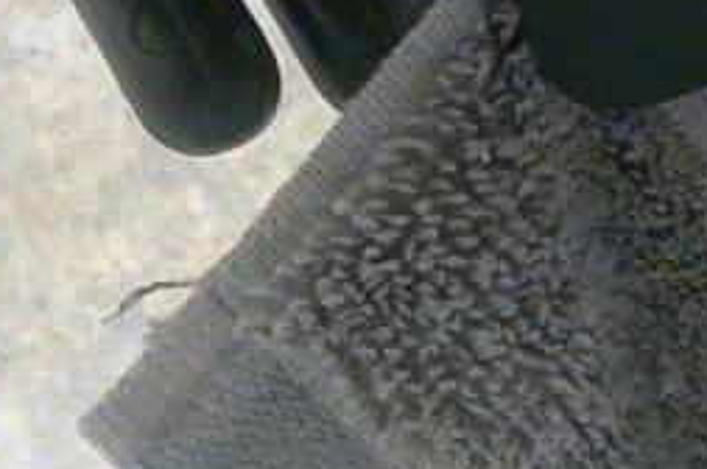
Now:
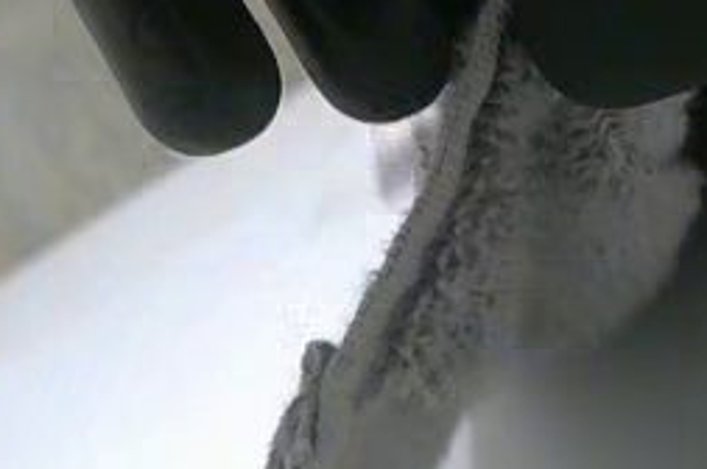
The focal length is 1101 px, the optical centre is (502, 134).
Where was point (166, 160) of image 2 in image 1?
out of view
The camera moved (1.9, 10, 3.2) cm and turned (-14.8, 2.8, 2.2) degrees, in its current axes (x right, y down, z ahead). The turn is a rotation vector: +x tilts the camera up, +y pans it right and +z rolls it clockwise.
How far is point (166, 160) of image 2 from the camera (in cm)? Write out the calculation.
Match in image 1: out of view, so can't triangulate
Estimated depth ≈ 65.4 cm
